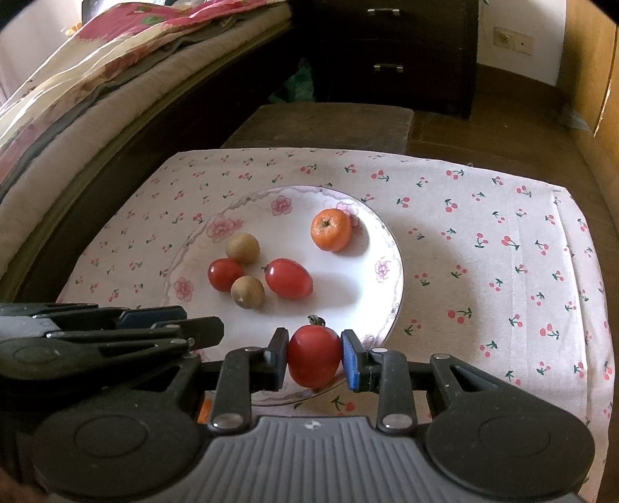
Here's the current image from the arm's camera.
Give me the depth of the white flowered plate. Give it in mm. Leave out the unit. 216
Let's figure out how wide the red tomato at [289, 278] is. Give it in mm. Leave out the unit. 36
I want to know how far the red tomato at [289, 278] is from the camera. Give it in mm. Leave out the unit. 206
